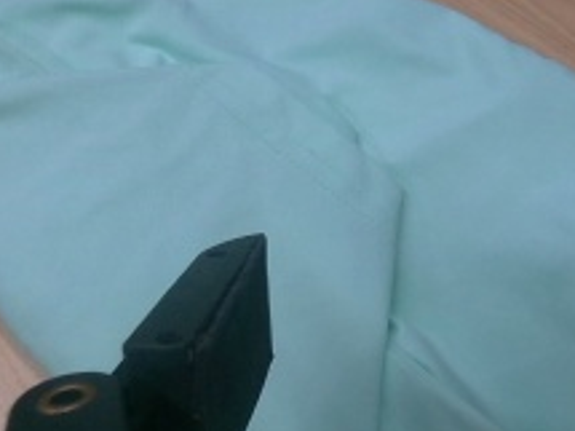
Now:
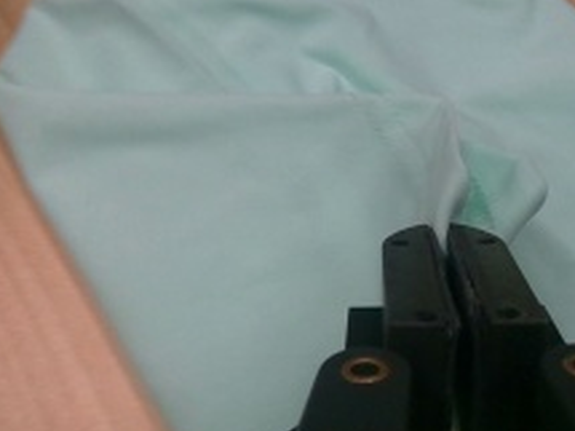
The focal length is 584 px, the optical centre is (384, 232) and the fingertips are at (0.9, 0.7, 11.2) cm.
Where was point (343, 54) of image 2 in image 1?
[165, 35]
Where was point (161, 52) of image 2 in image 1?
out of view
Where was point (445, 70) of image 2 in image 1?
[257, 34]
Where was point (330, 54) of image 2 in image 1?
[154, 38]
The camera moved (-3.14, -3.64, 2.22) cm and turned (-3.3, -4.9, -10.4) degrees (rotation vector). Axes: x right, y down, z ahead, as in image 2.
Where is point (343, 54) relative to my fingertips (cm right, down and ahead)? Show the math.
Match in image 1: (165, 35)
Lens distortion: small
With the camera's turn undone = (165, 35) rotated by (3.3, 4.9, 10.4) degrees = (257, -30)
Disparity in x = 257 − 343 = -86 px
Pixels from centre = 257 − 384 = -127 px
Depth = (focal length × move right − pixels from centre × move ahead) ÷ disparity = (584 × (-3.14) − (-127) × 2.22) ÷ (-86) = (-1833.76 − (-281.94)) ÷ (-86) = -1551.82 ÷ (-86) = 18.0 cm
Right of the camera = (x − centre x) × depth ÷ focal length = (343 − 384) × 18.0 ÷ 584 = -1.3 cm
Down from the camera = (y − centre y) × depth ÷ focal length = (54 − 232) × 18.0 ÷ 584 = -5.5 cm
From the fingertips = (right, down, depth) − fingertips = (-1.3, -5.5, 18.0) − (0.9, 0.7, 11.2) = (-2.2, -6.2, 6.8) cm
Would the fingertips close on that exact spot? no
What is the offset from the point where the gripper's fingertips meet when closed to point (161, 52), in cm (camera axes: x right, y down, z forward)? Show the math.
Match in image 1: out of view, so can't triangulate
Depth by eye ≈ 18.1 cm
Right of the camera = (x − centre x) × depth ÷ focal length = (161 − 384) × 18.1 ÷ 584 = -6.9 cm
Down from the camera = (y − centre y) × depth ÷ focal length = (52 − 232) × 18.1 ÷ 584 = -5.6 cm
From the fingertips = (right, down, depth) − fingertips = (-6.9, -5.6, 18.1) − (0.9, 0.7, 11.2) = (-7.8, -6.3, 6.9) cm
Would the fingertips close on that exact spot? no
